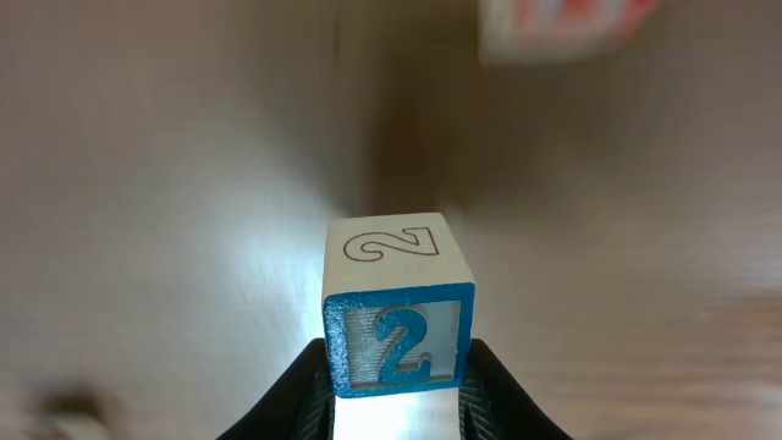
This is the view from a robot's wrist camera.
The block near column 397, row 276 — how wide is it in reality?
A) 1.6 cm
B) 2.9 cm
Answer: B
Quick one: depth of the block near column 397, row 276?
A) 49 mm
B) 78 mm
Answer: B
